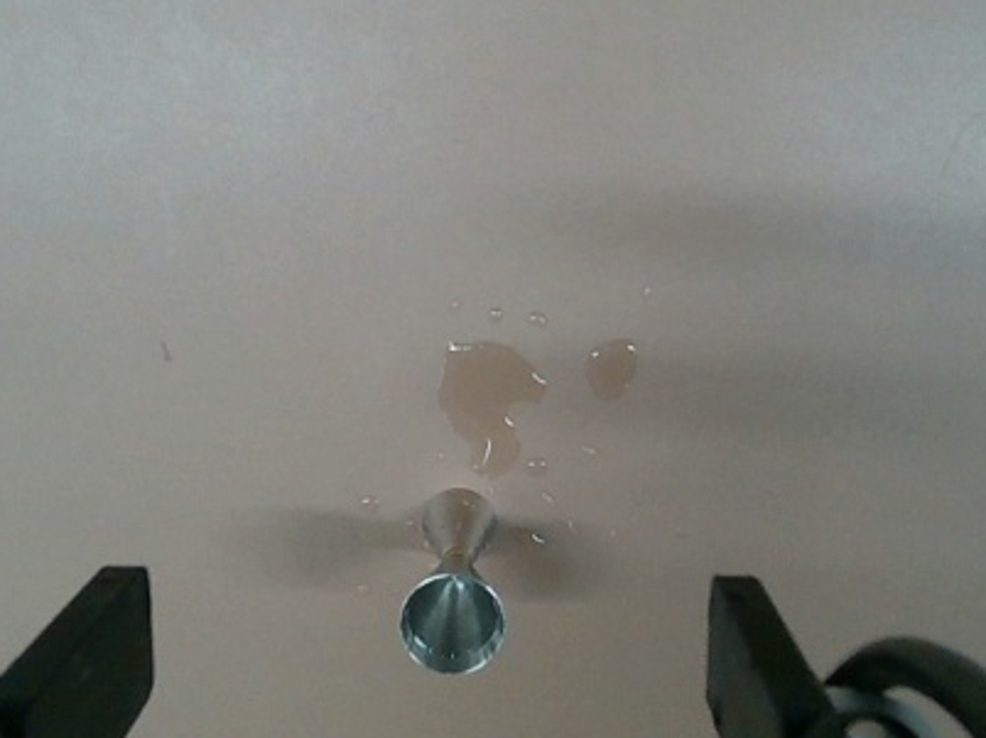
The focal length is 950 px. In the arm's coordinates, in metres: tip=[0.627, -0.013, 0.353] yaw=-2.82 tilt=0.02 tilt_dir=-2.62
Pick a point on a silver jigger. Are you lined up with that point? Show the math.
Silver jigger: at (452, 614)
Going straight down, the gripper lands at: (459, 321)
Error right in the image ~ -0.005 m
Error up in the image ~ -0.123 m
Image right, in the arm's axes = (cos(yaw), sin(yaw)) = (cos(-2.82), sin(-2.82)) = (-0.949, -0.316)
Image up, in the arm's axes = (-sin(yaw), cos(yaw)) = (0.316, -0.949)
Move = error right * image right + error up * image up = -0.005 * (-0.949, -0.316) + (-0.123) * (0.316, -0.949) = (-0.034, 0.118) m
Goal = tip + move = (0.627, -0.013) + (-0.034, 0.118) = (0.593, 0.105) m
Distance to move = sqrt((-0.034)**2 + 0.118**2) = 0.123 m
Lined up (within 0.02 m)? 0.123 >= 0.02, so no
